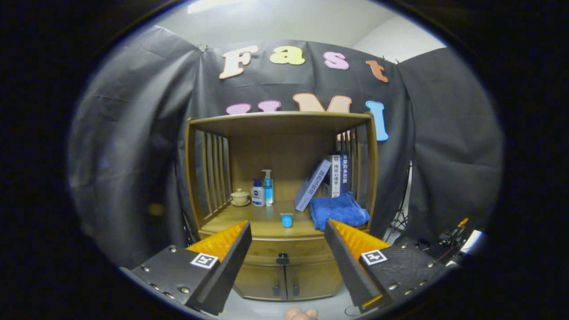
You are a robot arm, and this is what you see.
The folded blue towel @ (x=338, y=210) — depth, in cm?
40.7 centimetres

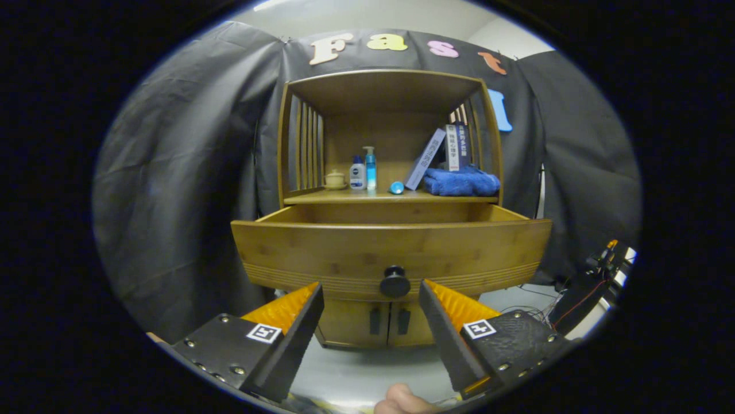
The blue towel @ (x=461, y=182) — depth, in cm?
37.4 centimetres

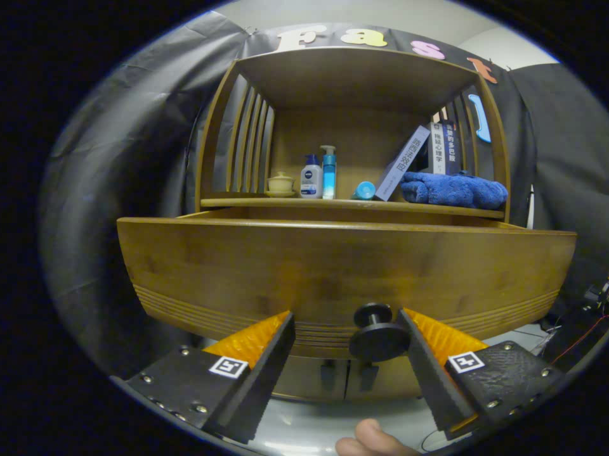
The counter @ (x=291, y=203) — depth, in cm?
29.1 centimetres

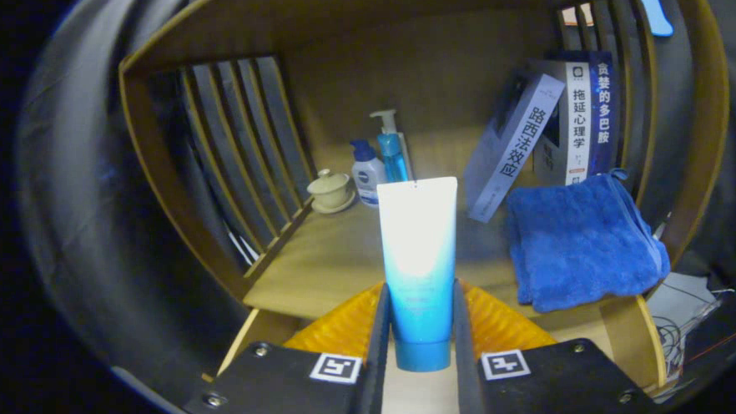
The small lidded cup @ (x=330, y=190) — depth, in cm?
48.0 centimetres

